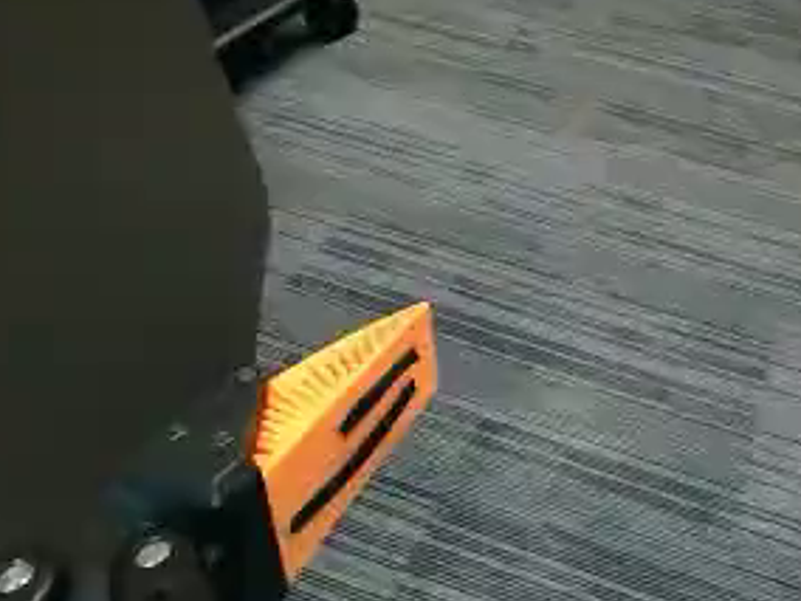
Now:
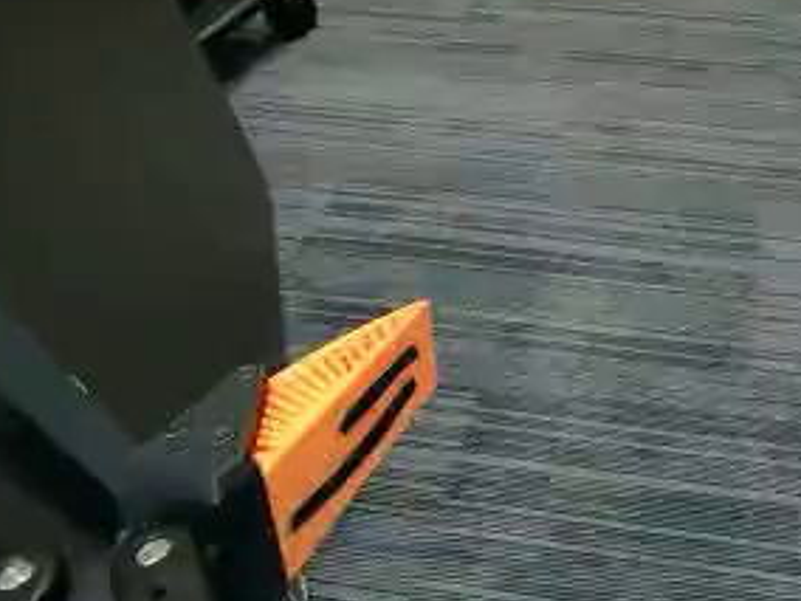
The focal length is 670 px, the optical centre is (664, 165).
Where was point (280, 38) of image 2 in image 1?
[319, 37]
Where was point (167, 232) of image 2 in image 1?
[122, 314]
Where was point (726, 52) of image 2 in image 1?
[770, 132]
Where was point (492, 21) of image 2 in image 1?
[533, 54]
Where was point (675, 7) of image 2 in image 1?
[725, 70]
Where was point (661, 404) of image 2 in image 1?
[630, 554]
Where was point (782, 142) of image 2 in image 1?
out of view
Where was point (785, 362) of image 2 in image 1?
[774, 526]
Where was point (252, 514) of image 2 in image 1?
on the gripper
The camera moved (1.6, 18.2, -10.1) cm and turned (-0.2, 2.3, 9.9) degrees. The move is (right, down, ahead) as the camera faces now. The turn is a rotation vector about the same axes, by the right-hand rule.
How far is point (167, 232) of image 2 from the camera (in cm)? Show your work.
Same point in image 1: (122, 314)
Lens distortion: small
Without the rotation = (122, 314) rotated by (0.2, -2.3, -9.9) degrees = (112, 413)
Shift in y = 413 − 232 = 181 px
Pixels from centre = 413 − 165 = 248 px
Depth = (focal length × move down − pixels from centre × move ahead) / shift = (670 × 18.2 − 248 × (-10.1)) / 181 = (12194 − (-2504.8)) / 181 = 14698.8 / 181 = 81.2 cm
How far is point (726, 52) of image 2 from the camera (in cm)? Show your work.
Same point in image 1: (770, 132)
Lens distortion: small
Without the rotation = (770, 132) rotated by (0.2, -2.3, -9.9) degrees = (735, 115)
Shift in y = 115 − 52 = 63 px
Pixels from centre = 115 − 165 = -50 px
Depth = (focal length × move down − pixels from centre × move ahead) / shift = (670 × 18.2 − (-50) × (-10.1)) / 63 = (12194 − 505) / 63 = 11689 / 63 = 185.5 cm
